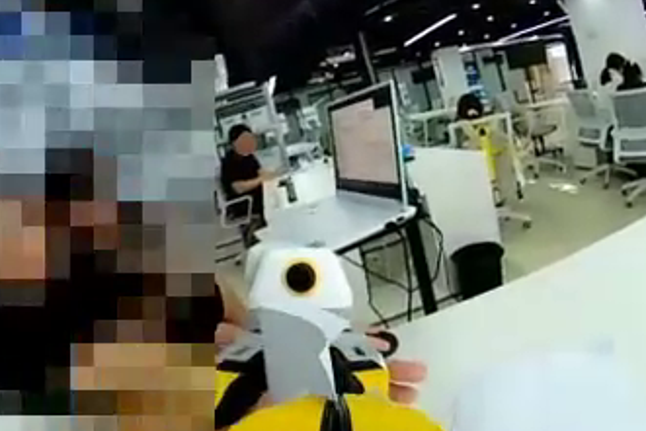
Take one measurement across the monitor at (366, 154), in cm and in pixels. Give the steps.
Actual span ~ 21.7 cm
Edge pixels: (360, 92), (370, 193)
Span in the image = sqrt((370 - 360)**2 + (193 - 92)**2) = 101 px
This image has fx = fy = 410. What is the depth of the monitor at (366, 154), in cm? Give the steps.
Depth = focal length * actual span / span in the image = 410 * 21.7 / 101 = 88.1 cm
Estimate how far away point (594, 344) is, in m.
0.431
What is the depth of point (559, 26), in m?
4.705
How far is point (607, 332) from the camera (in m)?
0.442
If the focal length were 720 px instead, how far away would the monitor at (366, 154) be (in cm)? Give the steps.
Depth = focal length * actual span / span in the image = 720 * 21.7 / 101 = 154.7 cm
